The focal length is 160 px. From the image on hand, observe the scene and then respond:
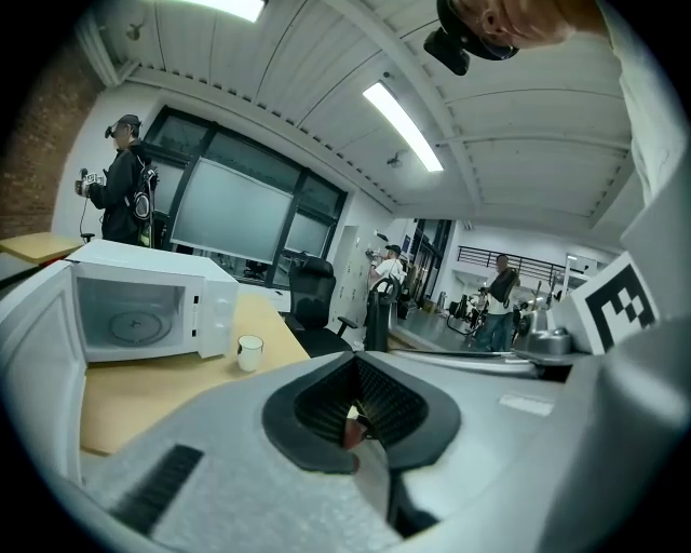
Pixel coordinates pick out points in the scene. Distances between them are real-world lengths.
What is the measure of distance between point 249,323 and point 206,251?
7.216ft

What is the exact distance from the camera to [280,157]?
2241mm

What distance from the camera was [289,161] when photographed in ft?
7.73

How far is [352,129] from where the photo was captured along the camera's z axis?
173.3cm

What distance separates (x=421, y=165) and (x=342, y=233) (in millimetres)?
1699

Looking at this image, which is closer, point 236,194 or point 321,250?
point 236,194

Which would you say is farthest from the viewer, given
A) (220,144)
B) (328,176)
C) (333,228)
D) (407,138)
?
(333,228)

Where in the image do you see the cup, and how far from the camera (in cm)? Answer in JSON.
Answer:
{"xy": [249, 352], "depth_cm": 39.5}

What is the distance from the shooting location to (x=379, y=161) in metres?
2.27

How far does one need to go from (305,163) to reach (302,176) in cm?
22.8

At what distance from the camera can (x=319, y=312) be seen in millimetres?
1558

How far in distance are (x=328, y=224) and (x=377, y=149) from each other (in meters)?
1.58

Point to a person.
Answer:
(125, 184)

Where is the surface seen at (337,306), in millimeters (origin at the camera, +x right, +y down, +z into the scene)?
(-199, 534, 2701)

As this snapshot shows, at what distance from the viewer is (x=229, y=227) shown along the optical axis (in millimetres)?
2103

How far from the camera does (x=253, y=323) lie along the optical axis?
69.7 cm

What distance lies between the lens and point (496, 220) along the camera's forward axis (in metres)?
2.05

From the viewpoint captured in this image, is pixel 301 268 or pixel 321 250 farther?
pixel 321 250

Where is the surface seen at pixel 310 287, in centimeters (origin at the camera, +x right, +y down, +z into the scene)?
(-36.6, 12.7, 151.3)
